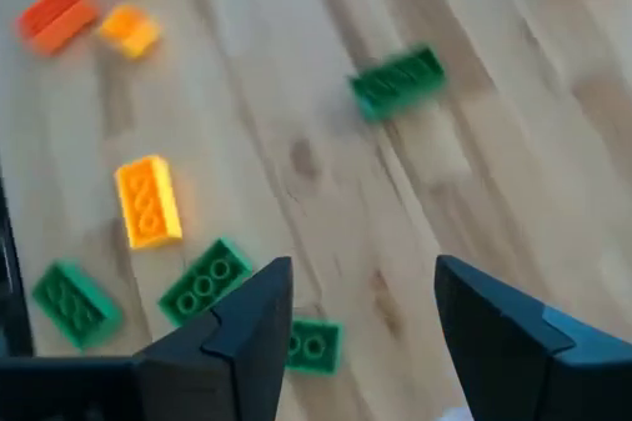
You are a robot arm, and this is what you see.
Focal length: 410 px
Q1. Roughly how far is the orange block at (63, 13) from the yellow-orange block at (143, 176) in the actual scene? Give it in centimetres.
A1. 17.6 cm or so.

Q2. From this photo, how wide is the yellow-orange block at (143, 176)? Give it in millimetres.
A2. Somewhere near 37 mm.

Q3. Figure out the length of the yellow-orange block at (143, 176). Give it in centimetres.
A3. I'd say 6.7 cm.

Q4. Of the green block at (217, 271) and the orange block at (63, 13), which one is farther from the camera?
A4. The orange block, I'd say.

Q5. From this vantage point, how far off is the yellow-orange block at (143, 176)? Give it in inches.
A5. It's 11.9 in away.

